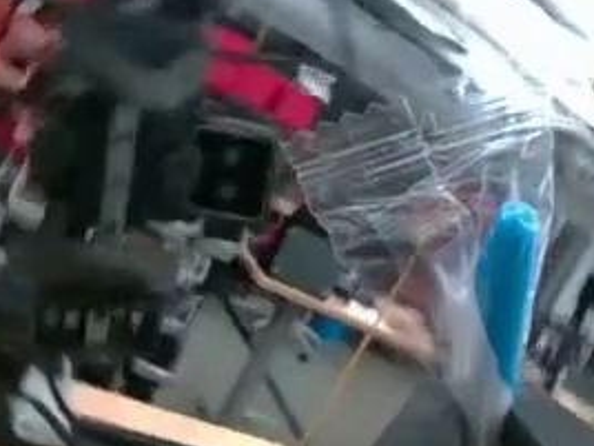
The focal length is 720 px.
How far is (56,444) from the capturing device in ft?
2.298

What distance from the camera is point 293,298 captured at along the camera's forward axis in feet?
8.016

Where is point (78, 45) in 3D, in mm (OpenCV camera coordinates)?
(-89, -73, 322)

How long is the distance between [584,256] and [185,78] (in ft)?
15.504

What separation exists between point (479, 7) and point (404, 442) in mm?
4834

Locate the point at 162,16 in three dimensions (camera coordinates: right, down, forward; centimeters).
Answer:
(-5.7, -9.0, 33.5)

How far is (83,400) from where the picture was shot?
2.704ft

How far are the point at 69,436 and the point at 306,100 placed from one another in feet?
5.999

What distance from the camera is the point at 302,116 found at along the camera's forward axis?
7.964 ft

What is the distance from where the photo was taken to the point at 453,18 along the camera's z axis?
4621 millimetres

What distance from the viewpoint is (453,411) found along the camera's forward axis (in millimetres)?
89

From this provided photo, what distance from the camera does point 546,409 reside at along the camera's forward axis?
8.6 cm

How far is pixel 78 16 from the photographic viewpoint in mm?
327

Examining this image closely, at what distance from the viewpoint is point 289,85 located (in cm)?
241.8

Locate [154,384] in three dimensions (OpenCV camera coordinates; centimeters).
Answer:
(-46.3, 53.9, 242.0)
